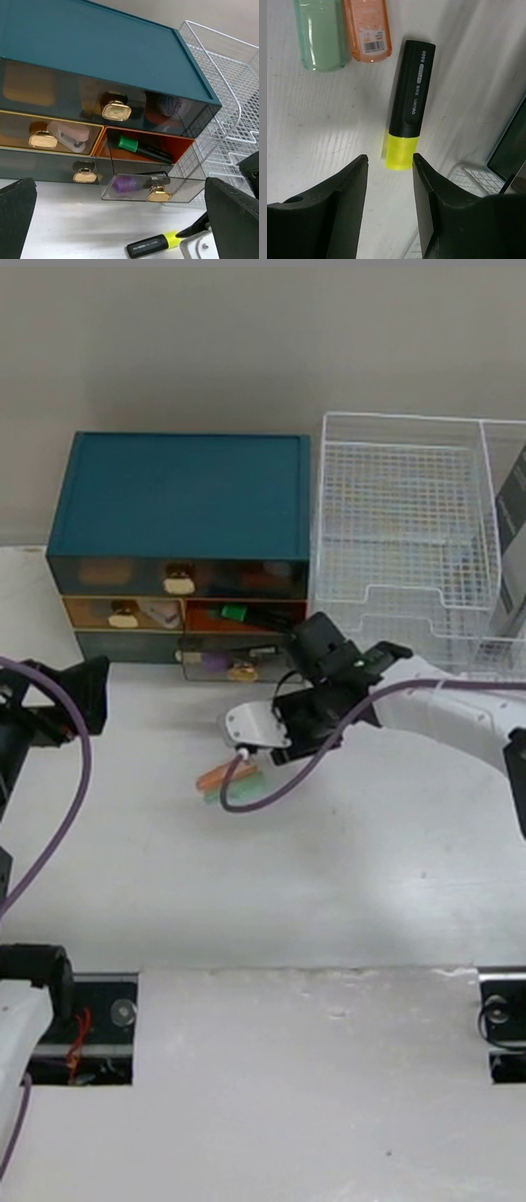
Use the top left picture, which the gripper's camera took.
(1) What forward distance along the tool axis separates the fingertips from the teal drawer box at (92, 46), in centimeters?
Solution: 28.4 centimeters
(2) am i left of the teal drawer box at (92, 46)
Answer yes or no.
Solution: No
